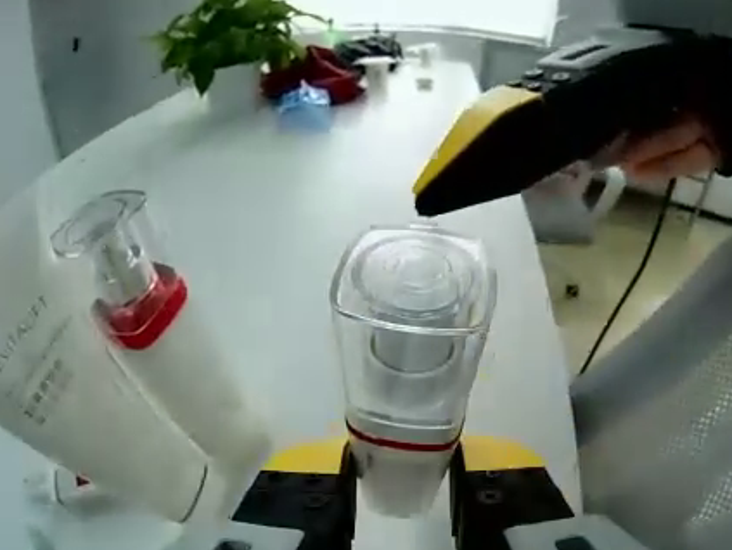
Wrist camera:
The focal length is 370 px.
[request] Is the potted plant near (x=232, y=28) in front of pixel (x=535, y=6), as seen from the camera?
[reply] Yes.
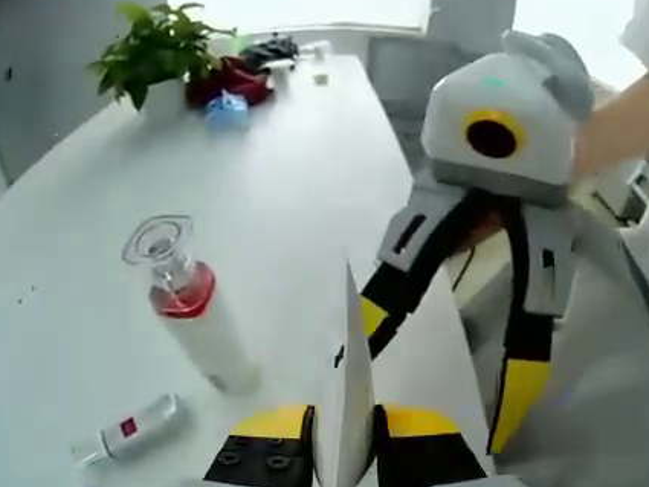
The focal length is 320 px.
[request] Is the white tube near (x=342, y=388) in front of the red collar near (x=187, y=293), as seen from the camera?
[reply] Yes.
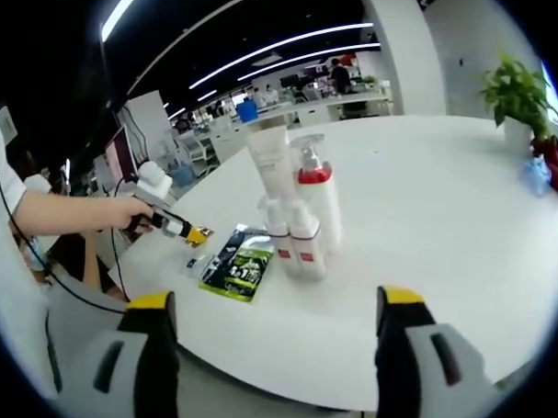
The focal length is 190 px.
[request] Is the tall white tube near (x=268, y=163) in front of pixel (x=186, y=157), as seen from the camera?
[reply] Yes.
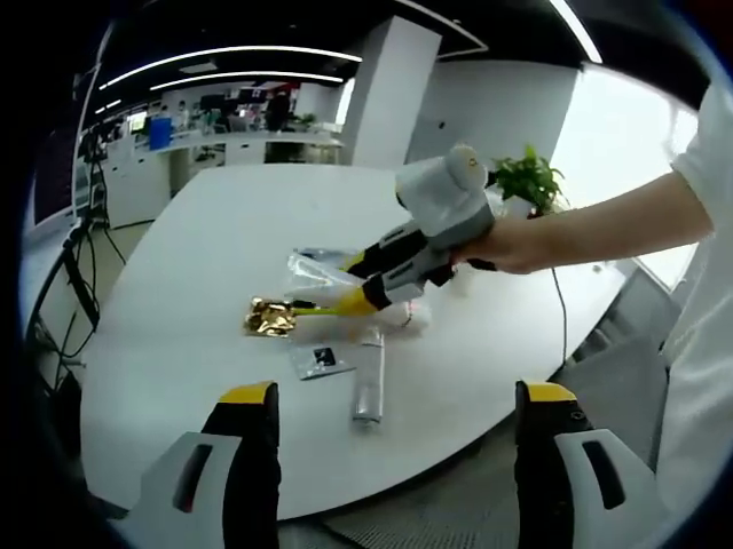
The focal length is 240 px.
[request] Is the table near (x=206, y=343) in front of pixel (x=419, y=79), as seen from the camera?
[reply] Yes.
